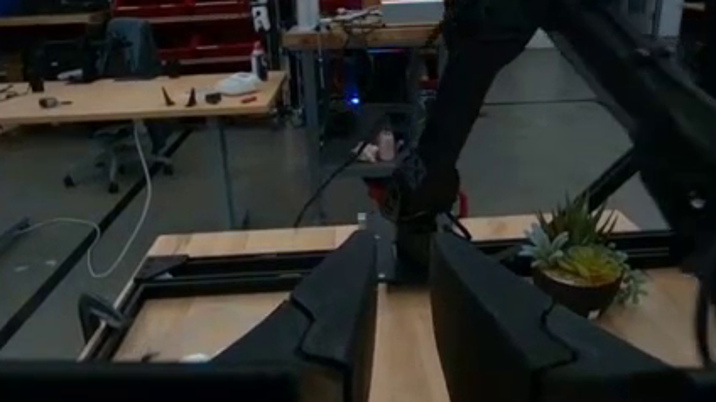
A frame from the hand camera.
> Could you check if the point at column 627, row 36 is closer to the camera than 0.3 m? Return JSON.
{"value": false}
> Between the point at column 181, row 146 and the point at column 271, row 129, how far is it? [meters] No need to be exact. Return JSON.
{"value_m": 0.7}
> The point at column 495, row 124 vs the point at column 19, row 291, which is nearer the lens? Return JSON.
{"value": "point at column 19, row 291"}
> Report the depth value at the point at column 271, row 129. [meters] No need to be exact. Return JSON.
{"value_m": 4.6}
